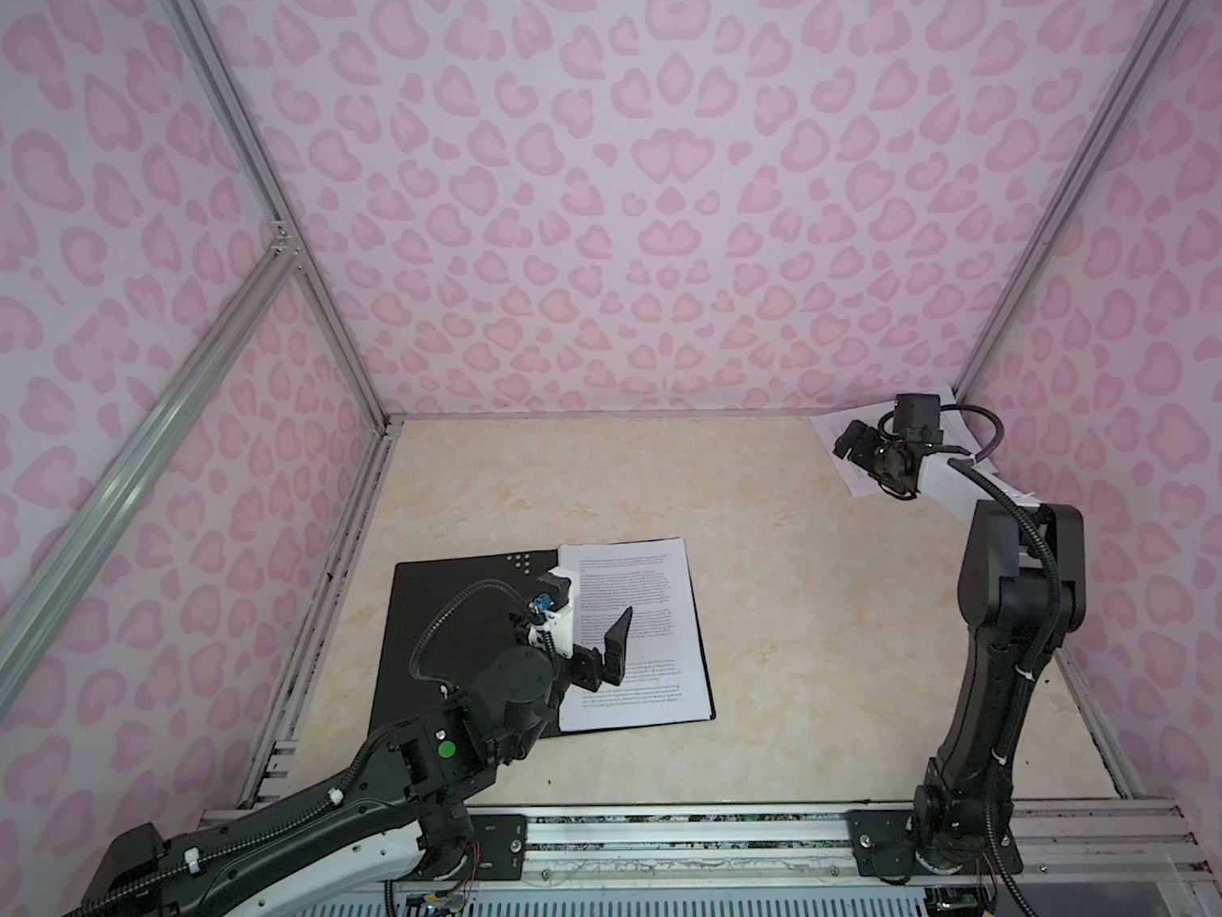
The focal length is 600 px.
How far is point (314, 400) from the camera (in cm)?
105.4
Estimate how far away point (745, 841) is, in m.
0.761
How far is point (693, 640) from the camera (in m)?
0.920
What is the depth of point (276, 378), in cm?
94.8
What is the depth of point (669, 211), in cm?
95.2
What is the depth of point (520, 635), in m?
0.676
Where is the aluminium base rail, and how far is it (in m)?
(1053, 841), 0.762 m
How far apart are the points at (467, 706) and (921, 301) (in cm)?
98.9
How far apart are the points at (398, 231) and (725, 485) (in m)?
0.706
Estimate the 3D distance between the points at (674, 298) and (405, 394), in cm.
58.1
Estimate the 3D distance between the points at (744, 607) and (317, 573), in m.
0.739
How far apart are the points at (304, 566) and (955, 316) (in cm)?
123.2
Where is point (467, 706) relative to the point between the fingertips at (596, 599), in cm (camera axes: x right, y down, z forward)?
-11.5, 6.8, -16.4
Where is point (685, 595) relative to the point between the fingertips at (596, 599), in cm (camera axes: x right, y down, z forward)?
12.9, 4.2, 21.9
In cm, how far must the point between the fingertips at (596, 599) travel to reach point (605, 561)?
26.5
